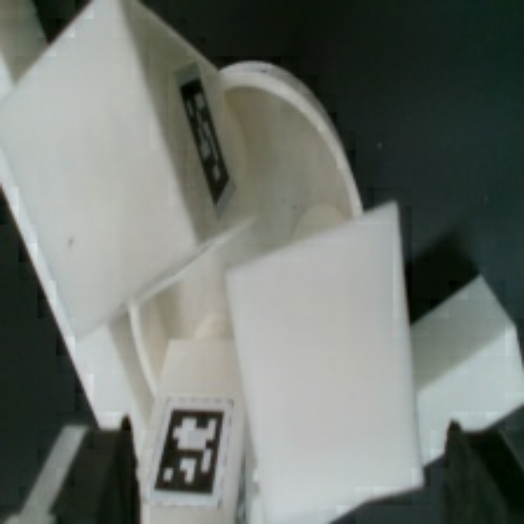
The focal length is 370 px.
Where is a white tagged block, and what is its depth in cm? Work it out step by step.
Position in the image: (321, 326)
Opposite edges: (244, 376), (409, 357)
Span in pixels = √((409 − 244)² + (376 − 357)²) = 166 px
Real span ≈ 3.5 cm
Depth = focal length × real span ÷ span in pixels = 370 × 3.5 ÷ 166 = 7.8 cm
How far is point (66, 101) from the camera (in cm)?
8.3
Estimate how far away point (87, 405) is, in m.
0.203
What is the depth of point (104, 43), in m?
0.080
